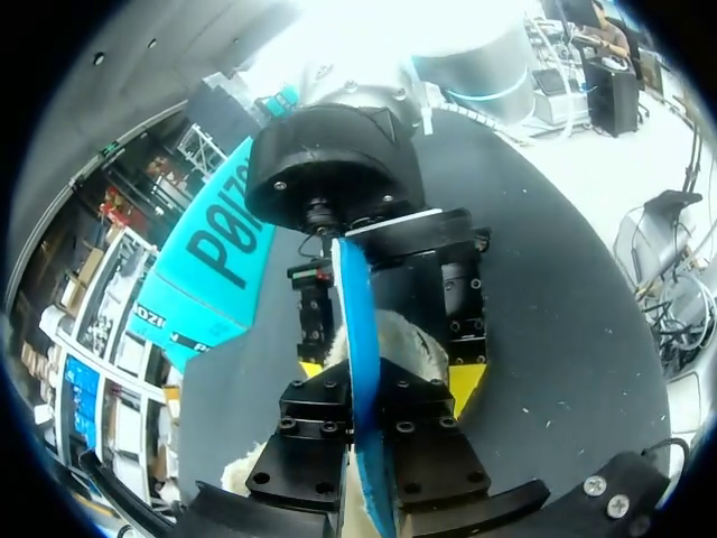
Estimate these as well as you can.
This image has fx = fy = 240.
Query: Find the real distance, not the image one, between the spot at pixel (324, 380) and the blue-edged fleecy insole at (356, 337). Reply in plain English.
Result: About 2.4 cm apart.
Query: Is the spot at pixel (266, 373) more in the foreground than the blue-edged fleecy insole at (356, 337)? True or false?
Result: False
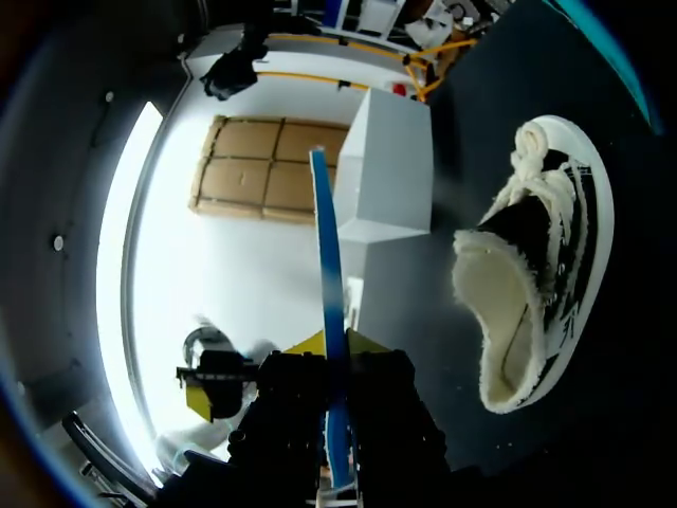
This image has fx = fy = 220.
Query: Find the real distance, not the image one, between the spot at pixel (407, 185) and the spot at pixel (273, 264). Reply in plain English.
Result: About 130.6 cm apart.
Query: Is the spot at pixel (266, 77) more in the foreground than the spot at pixel (435, 407)? True or false?
Result: False
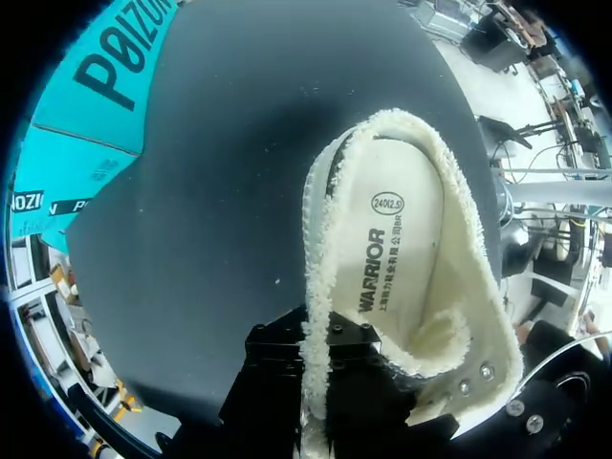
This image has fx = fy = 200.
Query: Find the real distance, not the image one, between the spot at pixel (184, 319) and the white printed insole at (393, 238). Reply in plain English.
Result: About 20.8 cm apart.
Query: Is the spot at pixel (395, 173) more in the foreground than the spot at pixel (282, 294)? True or false?
Result: True
